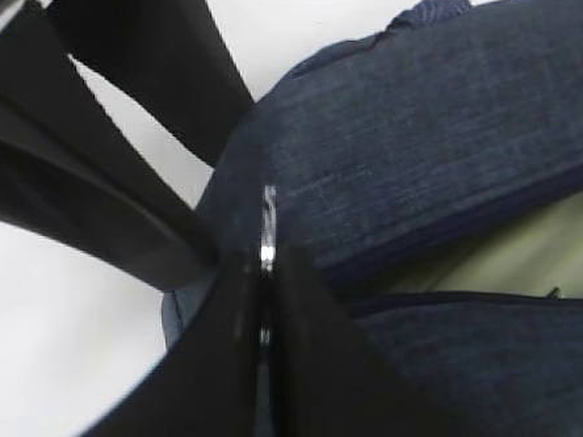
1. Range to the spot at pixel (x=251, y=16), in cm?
45.5 cm.
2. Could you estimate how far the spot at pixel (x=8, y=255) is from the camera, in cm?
32.5 cm.
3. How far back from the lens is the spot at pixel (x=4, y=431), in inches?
10.9 in.
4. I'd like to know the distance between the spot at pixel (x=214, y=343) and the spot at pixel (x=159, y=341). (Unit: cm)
23.1 cm.
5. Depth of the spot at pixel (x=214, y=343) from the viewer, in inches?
3.4 in.
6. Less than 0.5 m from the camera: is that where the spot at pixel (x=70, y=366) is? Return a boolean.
True
